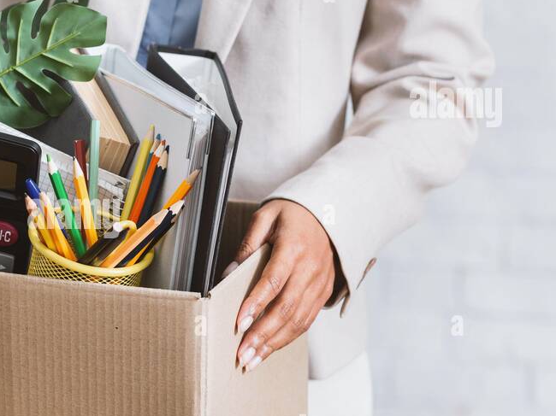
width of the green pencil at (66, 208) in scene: 7 mm.
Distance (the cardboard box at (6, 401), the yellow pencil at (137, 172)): 191 mm.
